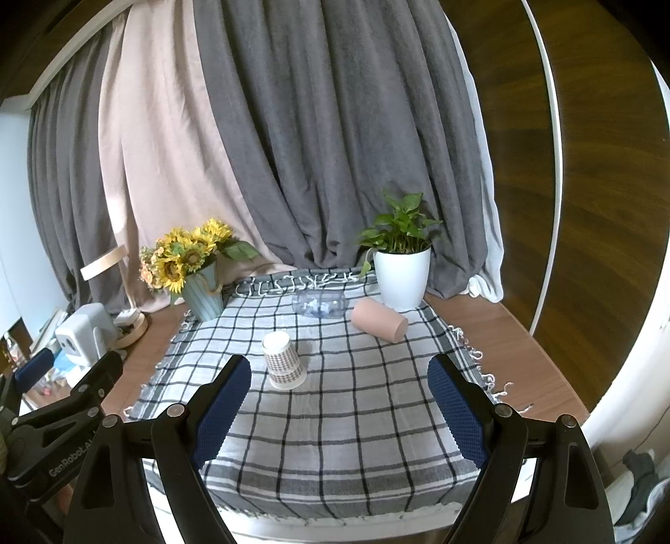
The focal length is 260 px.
If a cloth is pulled across the picture starting from the right edge, which gets covered first: the white potted plant @ (398, 239) or the cup @ (287, 370)? the white potted plant
To stack the cup @ (287, 370) on top of the white potted plant @ (398, 239), which way across the picture must the cup @ (287, 370) be moved, left or right? right
